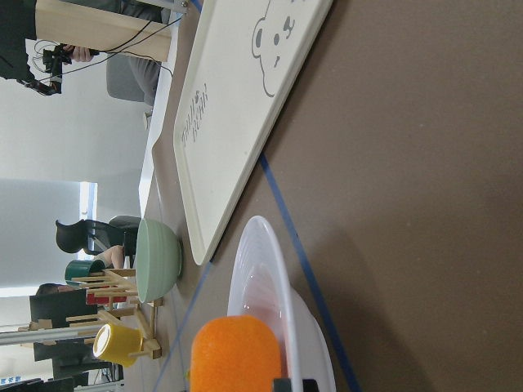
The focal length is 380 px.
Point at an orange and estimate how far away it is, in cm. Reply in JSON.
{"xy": [234, 354], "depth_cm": 17.7}
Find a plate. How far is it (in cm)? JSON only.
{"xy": [262, 293], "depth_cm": 25.3}
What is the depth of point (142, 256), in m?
0.663
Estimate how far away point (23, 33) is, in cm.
111.3
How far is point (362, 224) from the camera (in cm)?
21.9
